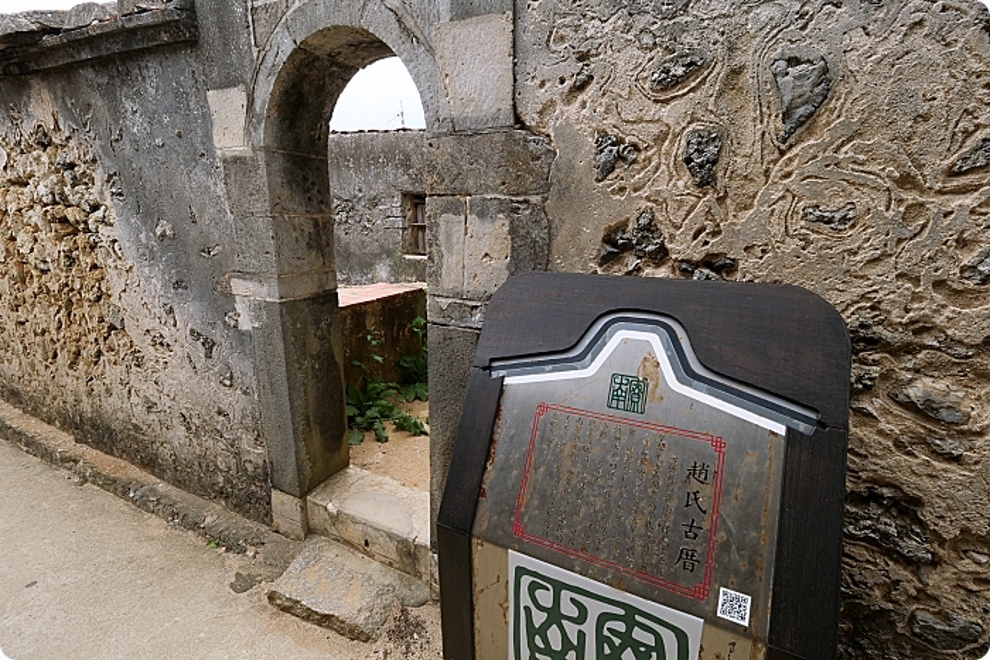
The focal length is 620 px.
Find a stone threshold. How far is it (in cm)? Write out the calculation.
Pixel: (376, 520)
Endpoints: (320, 486), (436, 558)
Size in the image = √((436 − 320)² + (558 − 486)²) = 137 px
Real size ≈ 46.7 cm
Depth = focal length × real size ÷ size in the image = 620 × 46.7 ÷ 137 = 211.3 cm
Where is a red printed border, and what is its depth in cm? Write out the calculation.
Pixel: (608, 564)
Endpoints: (529, 448), (713, 553)
Size in the image = √((713 − 529)² + (553 − 448)²) = 212 px
Real size ≈ 30.0 cm
Depth = focal length × real size ÷ size in the image = 620 × 30.0 ÷ 212 = 87.7 cm
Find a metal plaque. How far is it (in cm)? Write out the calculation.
Pixel: (637, 486)
Endpoints: (563, 354), (741, 636)
Size in the image = √((741 − 563)² + (636 − 354)²) = 333 px
Real size ≈ 51.3 cm
Depth = focal length × real size ÷ size in the image = 620 × 51.3 ÷ 333 = 95.5 cm
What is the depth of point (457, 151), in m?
1.562
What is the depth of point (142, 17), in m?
1.922
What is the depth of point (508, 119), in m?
1.477
